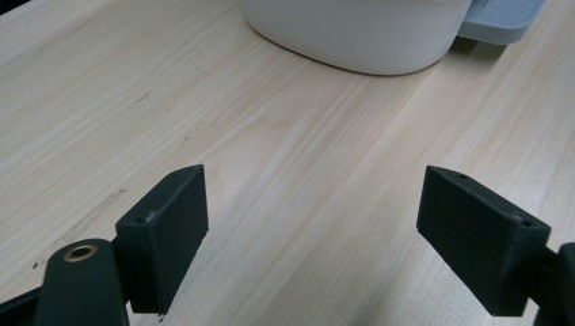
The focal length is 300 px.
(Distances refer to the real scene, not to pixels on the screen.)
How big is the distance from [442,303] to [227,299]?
9.3cm

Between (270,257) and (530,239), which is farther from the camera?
(270,257)

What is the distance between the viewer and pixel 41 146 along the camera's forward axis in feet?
0.655

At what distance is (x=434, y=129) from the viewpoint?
0.170 meters

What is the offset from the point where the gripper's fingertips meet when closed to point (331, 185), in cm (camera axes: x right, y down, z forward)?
(1.4, 0.4, 4.4)

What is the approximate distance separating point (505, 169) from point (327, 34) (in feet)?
0.418

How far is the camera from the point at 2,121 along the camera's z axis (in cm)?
21.9

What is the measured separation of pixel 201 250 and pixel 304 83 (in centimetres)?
12.6

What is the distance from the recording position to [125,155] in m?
0.186

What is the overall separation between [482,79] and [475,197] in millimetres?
147

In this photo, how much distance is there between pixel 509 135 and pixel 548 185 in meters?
0.033

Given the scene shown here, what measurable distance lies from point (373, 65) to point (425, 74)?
36 mm

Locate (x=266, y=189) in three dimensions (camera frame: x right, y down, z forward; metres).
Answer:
(-0.012, 0.014, 0.161)

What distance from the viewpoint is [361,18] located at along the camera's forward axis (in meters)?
0.165

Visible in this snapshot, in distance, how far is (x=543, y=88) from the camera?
0.584 feet

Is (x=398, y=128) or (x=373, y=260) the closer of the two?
(x=373, y=260)

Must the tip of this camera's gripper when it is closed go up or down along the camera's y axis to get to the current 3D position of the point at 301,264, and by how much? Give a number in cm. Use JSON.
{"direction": "down", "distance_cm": 4.0}

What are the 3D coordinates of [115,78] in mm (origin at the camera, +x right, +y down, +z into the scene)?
(-136, -68, 232)

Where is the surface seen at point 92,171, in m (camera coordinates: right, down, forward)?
(-0.121, 0.005, 0.182)

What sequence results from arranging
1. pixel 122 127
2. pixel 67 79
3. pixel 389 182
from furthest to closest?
pixel 67 79, pixel 122 127, pixel 389 182

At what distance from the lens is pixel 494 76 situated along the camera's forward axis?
0.617ft

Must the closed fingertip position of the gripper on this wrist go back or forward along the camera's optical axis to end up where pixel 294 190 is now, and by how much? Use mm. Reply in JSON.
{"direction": "forward", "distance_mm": 45}

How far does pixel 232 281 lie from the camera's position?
136mm

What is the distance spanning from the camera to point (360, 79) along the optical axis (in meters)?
0.199

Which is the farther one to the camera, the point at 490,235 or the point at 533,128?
the point at 533,128

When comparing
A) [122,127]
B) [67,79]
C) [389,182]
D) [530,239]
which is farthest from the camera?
[67,79]

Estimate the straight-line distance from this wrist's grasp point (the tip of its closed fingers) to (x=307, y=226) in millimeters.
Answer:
41
